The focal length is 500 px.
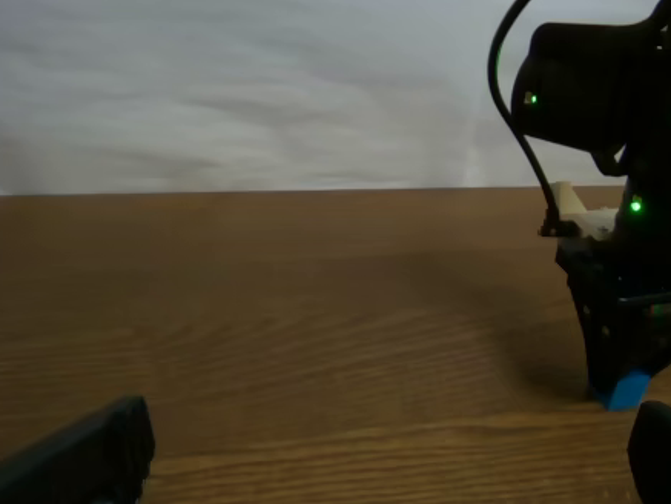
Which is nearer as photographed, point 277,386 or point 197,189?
point 277,386

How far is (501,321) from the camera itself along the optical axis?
41.3 centimetres

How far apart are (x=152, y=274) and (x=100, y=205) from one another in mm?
180

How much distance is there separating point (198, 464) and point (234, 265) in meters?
0.22

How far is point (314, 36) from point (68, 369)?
0.41 metres

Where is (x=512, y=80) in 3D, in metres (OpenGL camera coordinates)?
(0.220, 0.213, -0.596)

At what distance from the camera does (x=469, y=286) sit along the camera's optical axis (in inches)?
18.11

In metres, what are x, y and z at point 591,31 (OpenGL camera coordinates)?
(0.134, 0.115, -0.245)

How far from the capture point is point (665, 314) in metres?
0.25

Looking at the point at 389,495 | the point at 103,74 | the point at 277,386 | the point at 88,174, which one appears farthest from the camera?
the point at 88,174

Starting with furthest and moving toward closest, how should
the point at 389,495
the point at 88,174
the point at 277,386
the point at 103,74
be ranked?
1. the point at 88,174
2. the point at 103,74
3. the point at 277,386
4. the point at 389,495

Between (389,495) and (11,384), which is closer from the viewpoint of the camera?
(389,495)

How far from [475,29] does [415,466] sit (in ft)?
1.59

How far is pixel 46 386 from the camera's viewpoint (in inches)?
13.83

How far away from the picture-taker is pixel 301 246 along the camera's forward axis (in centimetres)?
52.1

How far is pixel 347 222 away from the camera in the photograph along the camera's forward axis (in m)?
0.57

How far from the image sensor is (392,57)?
57.1 cm

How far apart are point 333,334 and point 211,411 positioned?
0.362 ft

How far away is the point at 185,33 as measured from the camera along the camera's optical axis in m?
0.54

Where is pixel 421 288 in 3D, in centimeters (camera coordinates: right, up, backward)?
(8.1, -3.3, -45.7)

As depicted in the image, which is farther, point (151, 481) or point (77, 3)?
point (77, 3)

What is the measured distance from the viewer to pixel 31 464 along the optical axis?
75 millimetres

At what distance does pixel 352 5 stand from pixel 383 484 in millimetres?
477
